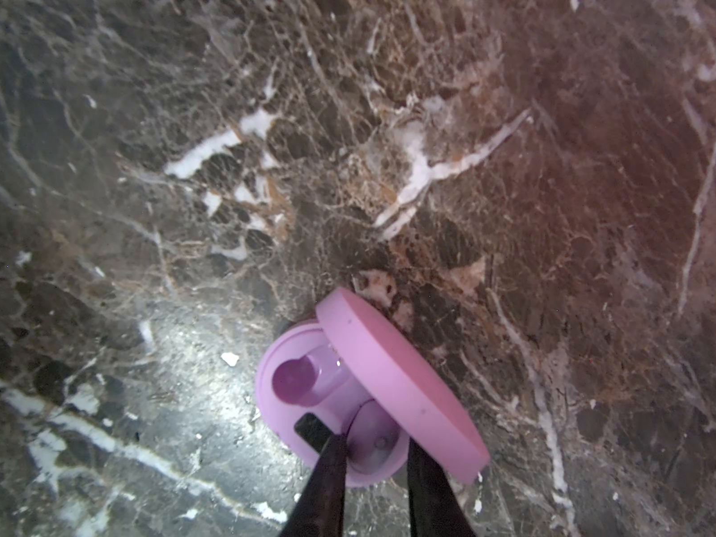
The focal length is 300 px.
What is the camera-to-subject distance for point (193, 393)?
11.3cm

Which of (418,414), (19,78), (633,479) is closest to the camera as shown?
(418,414)

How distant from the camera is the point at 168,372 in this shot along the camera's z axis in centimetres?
11.2

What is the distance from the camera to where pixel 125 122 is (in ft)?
0.34

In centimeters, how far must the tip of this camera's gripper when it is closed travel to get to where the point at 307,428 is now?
2.2

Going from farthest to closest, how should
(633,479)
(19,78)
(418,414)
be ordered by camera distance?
(633,479) → (19,78) → (418,414)

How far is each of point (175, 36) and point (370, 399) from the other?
0.416 ft

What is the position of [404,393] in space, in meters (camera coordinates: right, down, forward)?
(0.010, 0.024, 0.062)

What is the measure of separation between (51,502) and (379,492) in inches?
4.77

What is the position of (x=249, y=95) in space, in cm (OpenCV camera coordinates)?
(-3.6, -5.4, 10.5)

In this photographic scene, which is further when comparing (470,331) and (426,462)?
(470,331)

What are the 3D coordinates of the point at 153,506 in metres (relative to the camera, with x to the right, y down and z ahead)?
(-0.077, 0.085, 0.116)

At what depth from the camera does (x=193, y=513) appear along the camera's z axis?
4.61 inches

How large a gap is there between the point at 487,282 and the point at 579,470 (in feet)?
0.31

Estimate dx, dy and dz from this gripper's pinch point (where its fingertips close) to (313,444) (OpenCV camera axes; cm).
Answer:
(-1.9, 0.0, 0.5)

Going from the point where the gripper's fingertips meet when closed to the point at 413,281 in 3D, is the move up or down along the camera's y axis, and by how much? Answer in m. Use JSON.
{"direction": "up", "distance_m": 0.049}

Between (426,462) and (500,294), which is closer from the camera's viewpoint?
(426,462)

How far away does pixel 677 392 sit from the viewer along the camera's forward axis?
0.13 m

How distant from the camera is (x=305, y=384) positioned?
99 millimetres

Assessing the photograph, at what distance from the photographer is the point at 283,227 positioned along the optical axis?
11.0cm

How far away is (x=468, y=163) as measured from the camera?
0.365 feet

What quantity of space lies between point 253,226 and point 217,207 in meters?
0.01

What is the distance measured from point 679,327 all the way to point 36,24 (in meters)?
0.26

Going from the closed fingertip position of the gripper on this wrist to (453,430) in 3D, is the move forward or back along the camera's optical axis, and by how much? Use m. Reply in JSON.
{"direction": "back", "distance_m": 0.029}

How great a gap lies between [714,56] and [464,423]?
0.17 metres

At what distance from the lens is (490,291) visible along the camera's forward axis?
4.58 inches

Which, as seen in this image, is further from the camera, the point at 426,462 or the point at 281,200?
the point at 281,200
